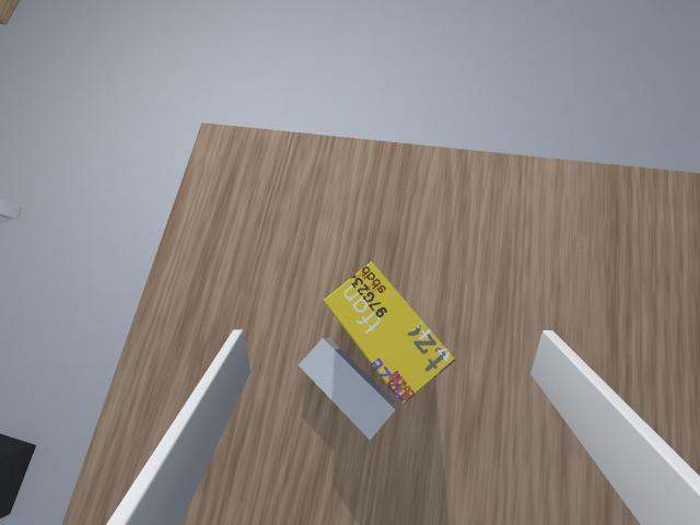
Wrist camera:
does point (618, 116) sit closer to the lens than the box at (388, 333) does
nope

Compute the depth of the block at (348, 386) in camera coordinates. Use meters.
0.223 m, roughly.

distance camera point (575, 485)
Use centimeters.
The camera is 21.7 cm from point (575, 485).

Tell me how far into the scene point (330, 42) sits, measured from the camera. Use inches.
54.6 in or so.

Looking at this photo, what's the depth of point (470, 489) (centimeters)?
Roughly 22.3 cm from the viewpoint.

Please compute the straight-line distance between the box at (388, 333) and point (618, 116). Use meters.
Approximately 1.517 m.

